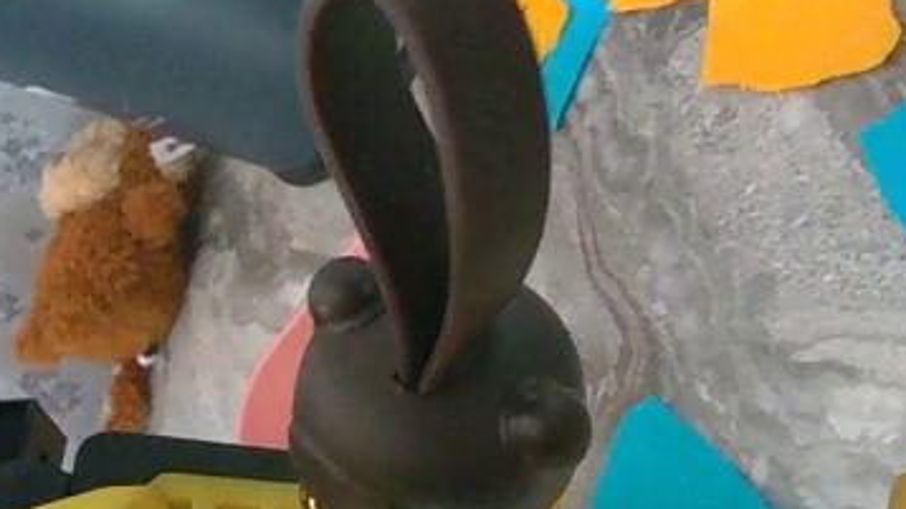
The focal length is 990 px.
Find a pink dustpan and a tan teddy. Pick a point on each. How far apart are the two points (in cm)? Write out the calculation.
Pink dustpan: at (266, 411), depth ~ 48.4 cm
Tan teddy: at (120, 188), depth ~ 68.0 cm
Difference in the image plane ~ 18.3 cm
Depth difference = 68.0 - 48.4 = 19.6 cm
Distance = sqrt(difference in the image plane**2 + depth difference**2) = sqrt(18.3**2 + 19.6**2) = 26.8 cm
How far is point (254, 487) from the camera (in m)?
0.17
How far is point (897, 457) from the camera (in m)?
0.24
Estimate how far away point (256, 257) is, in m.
0.60
